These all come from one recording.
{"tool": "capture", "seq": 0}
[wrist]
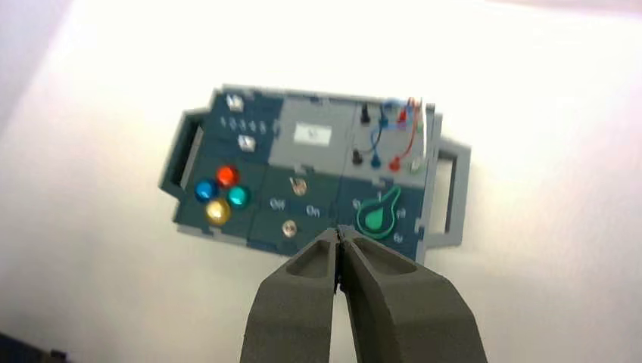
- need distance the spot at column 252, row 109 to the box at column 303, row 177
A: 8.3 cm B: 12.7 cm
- B
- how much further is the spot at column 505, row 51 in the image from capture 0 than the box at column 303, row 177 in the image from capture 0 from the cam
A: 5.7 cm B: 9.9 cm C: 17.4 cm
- B
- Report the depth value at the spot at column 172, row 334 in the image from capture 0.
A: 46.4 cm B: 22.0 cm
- A
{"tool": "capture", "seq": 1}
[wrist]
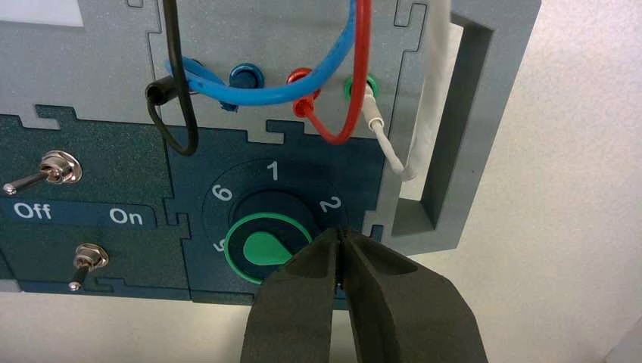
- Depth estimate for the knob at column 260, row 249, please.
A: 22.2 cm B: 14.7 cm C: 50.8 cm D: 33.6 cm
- B
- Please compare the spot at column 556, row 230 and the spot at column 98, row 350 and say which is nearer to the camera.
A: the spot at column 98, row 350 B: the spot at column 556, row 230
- B
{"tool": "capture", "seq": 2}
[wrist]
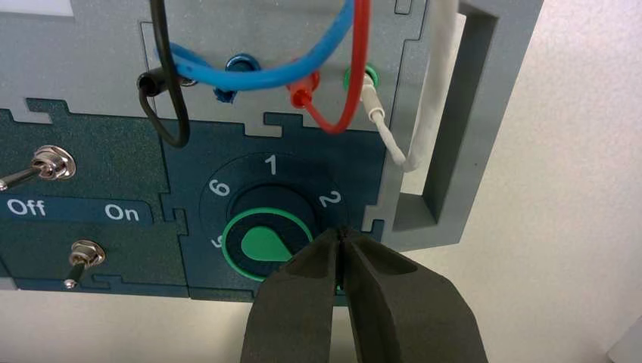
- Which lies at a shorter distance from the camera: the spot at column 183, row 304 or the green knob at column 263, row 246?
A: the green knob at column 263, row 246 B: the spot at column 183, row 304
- A
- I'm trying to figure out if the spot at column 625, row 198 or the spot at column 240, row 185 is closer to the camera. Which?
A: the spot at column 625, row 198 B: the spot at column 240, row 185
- B
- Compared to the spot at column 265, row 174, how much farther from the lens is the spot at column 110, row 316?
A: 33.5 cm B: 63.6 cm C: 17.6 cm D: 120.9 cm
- C
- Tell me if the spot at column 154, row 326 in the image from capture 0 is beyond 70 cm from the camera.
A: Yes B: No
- B
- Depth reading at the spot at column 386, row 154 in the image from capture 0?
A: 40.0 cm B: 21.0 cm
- A
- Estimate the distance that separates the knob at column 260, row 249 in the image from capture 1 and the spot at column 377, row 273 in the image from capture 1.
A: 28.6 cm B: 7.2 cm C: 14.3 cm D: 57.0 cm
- B
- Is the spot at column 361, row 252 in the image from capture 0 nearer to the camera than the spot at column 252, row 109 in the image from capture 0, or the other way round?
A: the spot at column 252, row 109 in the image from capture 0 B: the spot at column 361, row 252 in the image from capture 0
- B
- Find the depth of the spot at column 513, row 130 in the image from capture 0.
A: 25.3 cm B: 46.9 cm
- B
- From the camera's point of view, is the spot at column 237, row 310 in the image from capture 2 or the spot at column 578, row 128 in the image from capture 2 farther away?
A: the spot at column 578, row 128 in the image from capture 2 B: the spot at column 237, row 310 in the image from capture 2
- B
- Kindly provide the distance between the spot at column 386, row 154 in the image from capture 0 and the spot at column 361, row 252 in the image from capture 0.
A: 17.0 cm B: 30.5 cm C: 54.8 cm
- B
